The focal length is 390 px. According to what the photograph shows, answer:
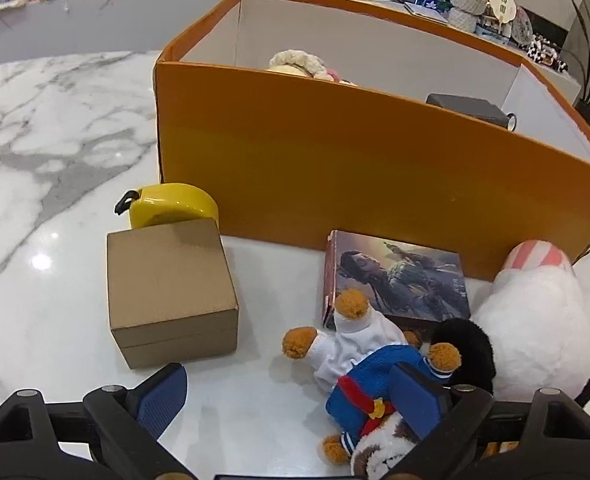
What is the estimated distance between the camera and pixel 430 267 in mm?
231

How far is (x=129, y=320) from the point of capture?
6.13 inches

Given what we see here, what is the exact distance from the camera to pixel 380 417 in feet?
0.446

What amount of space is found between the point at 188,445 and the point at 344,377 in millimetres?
85

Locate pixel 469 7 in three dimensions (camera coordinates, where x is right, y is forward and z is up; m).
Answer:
(0.678, 1.227, 0.931)

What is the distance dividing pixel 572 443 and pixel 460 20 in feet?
5.398

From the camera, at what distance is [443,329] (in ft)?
0.596

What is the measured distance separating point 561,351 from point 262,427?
0.512 ft

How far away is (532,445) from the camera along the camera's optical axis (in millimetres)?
61

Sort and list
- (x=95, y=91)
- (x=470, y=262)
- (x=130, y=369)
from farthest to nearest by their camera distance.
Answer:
(x=95, y=91) > (x=470, y=262) > (x=130, y=369)

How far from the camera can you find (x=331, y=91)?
0.174m

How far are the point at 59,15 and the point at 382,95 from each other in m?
1.596

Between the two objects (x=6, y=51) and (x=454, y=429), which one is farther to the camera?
(x=6, y=51)

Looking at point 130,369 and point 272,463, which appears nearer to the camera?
point 272,463

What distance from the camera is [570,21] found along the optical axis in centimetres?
127.6

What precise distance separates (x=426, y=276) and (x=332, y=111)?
0.370 feet

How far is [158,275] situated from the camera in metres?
0.173

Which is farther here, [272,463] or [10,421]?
[272,463]

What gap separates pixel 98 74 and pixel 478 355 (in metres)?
0.475

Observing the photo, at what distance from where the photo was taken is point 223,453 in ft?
0.539

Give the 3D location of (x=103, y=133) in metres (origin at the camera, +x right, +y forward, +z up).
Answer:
(-0.173, 0.318, 0.100)

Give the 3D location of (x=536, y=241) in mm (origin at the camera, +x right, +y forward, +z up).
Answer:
(152, 213, 2)

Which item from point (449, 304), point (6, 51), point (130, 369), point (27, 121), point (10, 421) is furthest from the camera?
point (6, 51)
